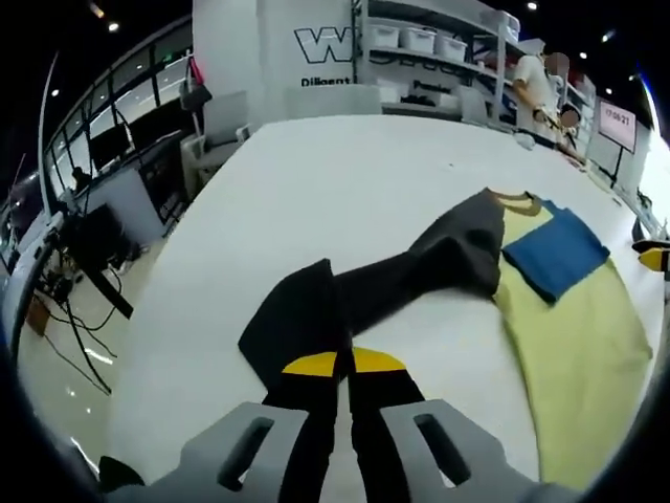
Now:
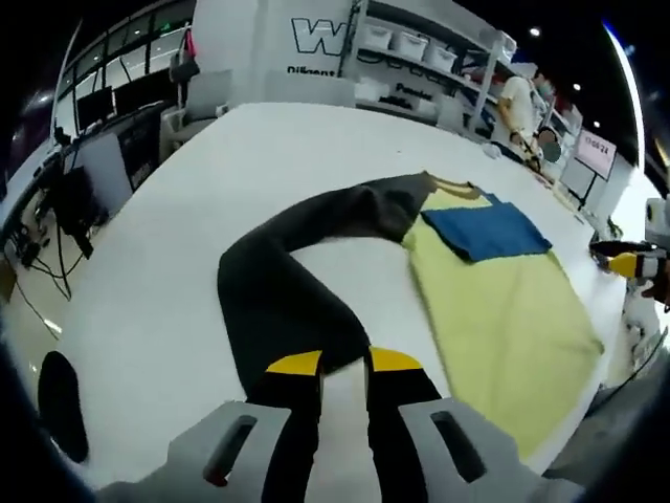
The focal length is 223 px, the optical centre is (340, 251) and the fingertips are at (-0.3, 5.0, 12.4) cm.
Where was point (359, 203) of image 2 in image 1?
[446, 260]
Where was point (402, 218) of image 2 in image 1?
[491, 267]
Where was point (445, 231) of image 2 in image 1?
[527, 269]
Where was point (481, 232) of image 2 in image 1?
[553, 258]
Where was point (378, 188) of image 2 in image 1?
[458, 231]
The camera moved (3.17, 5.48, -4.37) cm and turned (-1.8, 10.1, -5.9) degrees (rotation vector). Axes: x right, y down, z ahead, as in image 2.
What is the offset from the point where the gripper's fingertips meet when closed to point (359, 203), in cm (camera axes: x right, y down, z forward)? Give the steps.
In image 1: (446, 260)
Lens distortion: small
Corrected for the turn = (446, 260) rotated by (1.8, -10.1, 5.9) degrees = (400, 261)
Parallax in y = 261 - 203 = 58 px
Pixels from centre = 261 - 251 = 10 px
Depth = (focal length * move down - pixels from centre * move ahead) / parallax = (223 * 5.48 - 10 * (-4.37)) / 58 = (1222.04 - (-43.7)) / 58 = 1265.74 / 58 = 21.8 cm
Right of the camera = (x - centre x) * depth / focal length = (359 - 340) * 21.8 / 223 = 1.9 cm
Down from the camera = (y - centre y) * depth / focal length = (203 - 251) * 21.8 / 223 = -4.7 cm
From the fingertips = (right, down, depth) - fingertips = (1.9, -4.7, 21.8) - (-0.3, 5.0, 12.4) = (2.2, -9.7, 9.4) cm
Would closing now pinch that exact spot? no
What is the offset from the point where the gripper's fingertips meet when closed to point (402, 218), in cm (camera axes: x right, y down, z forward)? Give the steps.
In image 1: (491, 267)
Lens distortion: too large to triangulate
Estimated depth: about 23.3 cm
Right of the camera: about 6.7 cm
Down from the camera: about -3.6 cm
From the fingertips = (right, down, depth) - fingertips = (6.7, -3.6, 23.3) - (-0.3, 5.0, 12.4) = (7.0, -8.6, 10.9) cm
Would closing now pinch that exact spot? no
